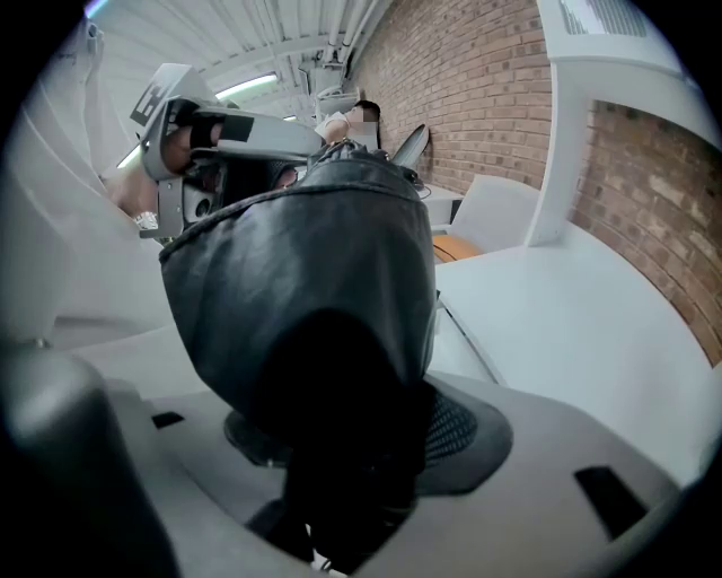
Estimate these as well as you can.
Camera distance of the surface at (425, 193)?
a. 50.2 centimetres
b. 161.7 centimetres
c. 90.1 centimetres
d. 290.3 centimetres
c
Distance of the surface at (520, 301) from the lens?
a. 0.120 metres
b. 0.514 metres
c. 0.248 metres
c
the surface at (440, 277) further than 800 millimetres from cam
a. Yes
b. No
b
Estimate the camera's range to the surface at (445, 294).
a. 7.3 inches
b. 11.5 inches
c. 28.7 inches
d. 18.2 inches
b
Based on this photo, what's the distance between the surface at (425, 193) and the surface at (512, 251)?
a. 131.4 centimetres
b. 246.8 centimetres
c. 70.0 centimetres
c
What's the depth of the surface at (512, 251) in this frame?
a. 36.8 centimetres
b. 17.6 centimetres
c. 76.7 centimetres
a
